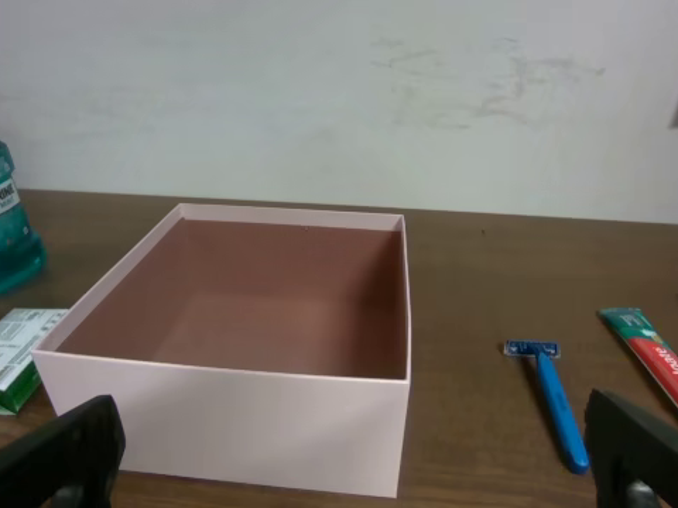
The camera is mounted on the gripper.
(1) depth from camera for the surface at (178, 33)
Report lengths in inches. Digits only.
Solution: 21.7
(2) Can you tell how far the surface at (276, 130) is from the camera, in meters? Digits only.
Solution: 0.597
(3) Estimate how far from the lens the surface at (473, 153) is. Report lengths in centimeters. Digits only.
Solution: 58.3
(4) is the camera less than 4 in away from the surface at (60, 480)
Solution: Yes.
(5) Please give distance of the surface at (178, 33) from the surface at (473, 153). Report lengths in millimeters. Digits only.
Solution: 393
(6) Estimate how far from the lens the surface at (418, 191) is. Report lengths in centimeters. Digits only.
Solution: 61.7
